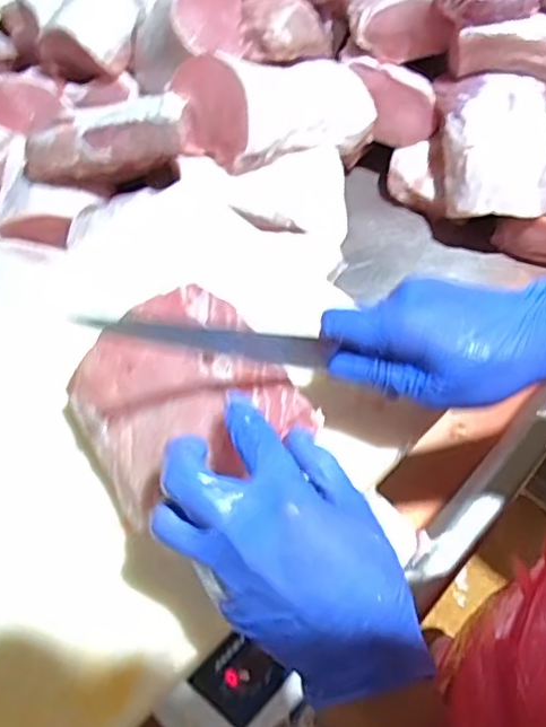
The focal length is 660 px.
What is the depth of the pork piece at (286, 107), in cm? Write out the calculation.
Opposite edges: (186, 111), (376, 111)
True size: about 20.3 cm
Size in pixels = 376 - 186 = 190 px
Distance = focal length * true size / size in pixels = 660 * 20.3 / 190 = 70.5 cm
